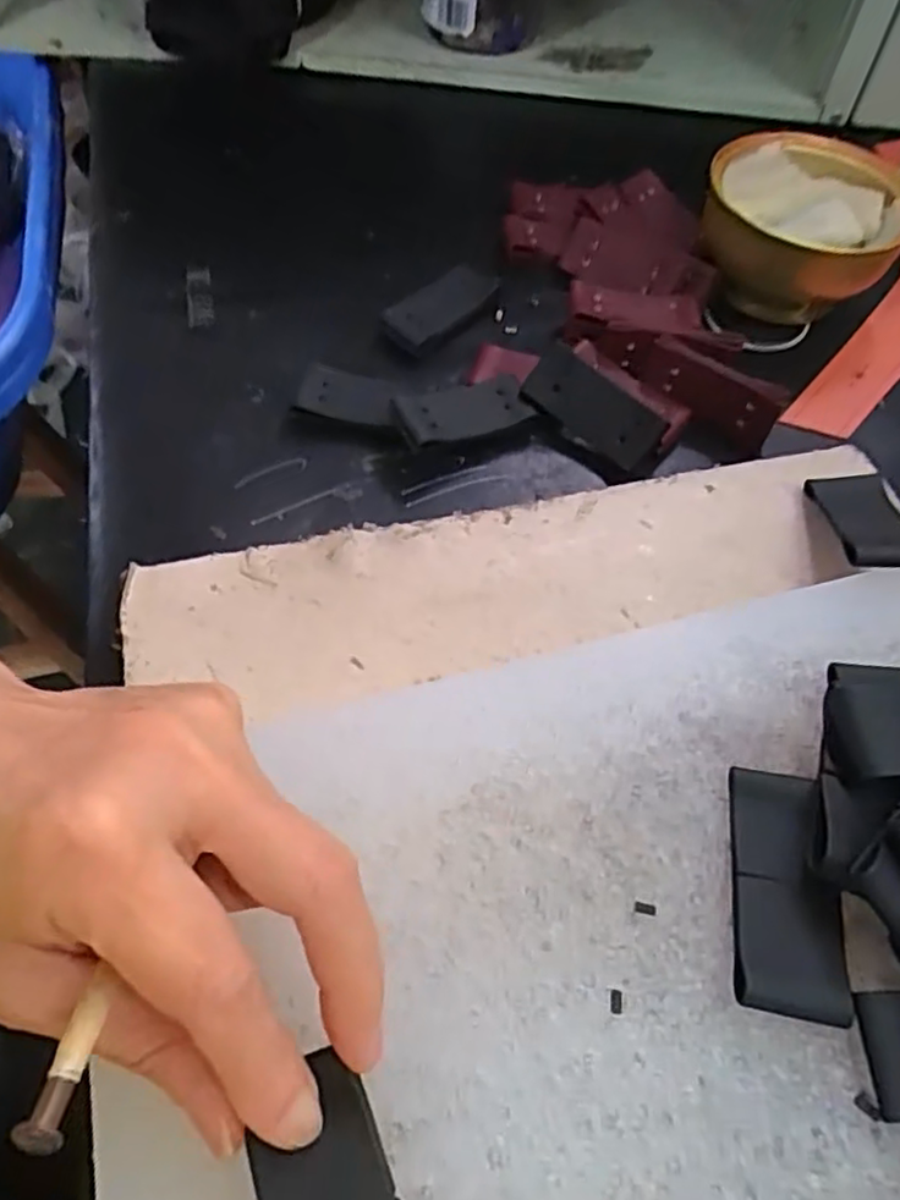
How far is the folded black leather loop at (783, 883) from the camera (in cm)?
21.0
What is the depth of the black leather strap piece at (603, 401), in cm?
36.1
